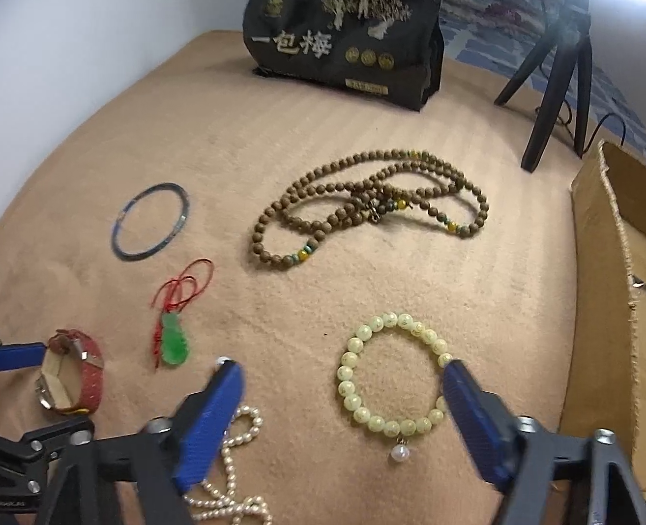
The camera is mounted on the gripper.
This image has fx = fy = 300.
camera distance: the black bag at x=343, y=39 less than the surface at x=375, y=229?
No
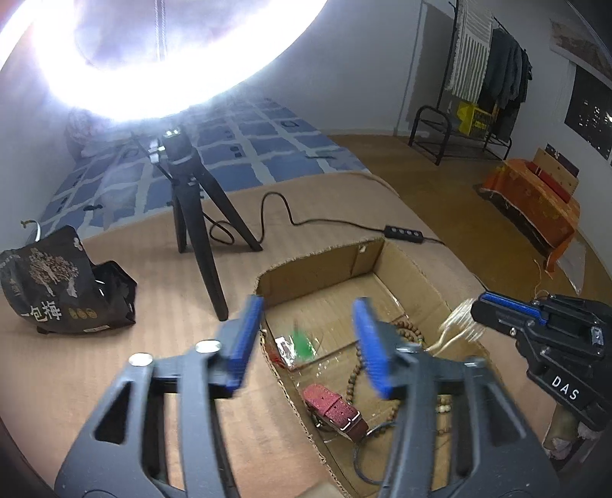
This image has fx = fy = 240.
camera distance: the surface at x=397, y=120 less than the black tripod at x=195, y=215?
No
